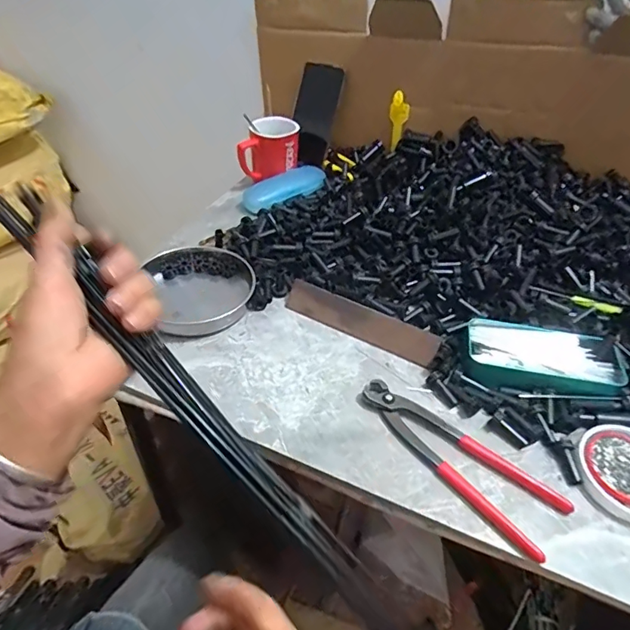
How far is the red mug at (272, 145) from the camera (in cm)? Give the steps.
Endpoints: (267, 116), (267, 178)
Physical size ≈ 9.7 cm
Apparent size = 178 - 116 = 62 px
Focal length ≈ 470 px
Distance = focal length × physical size / apparent size = 470 × 9.7 / 62 = 73.5 cm
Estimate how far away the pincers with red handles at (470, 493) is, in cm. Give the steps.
Endpoints: (368, 382), (568, 515)
Physical size ≈ 21.5 cm
Apparent size = √((568 - 368)² + (515 - 382)²) = 240 px
Distance = focal length × physical size / apparent size = 470 × 21.5 / 240 = 42.1 cm
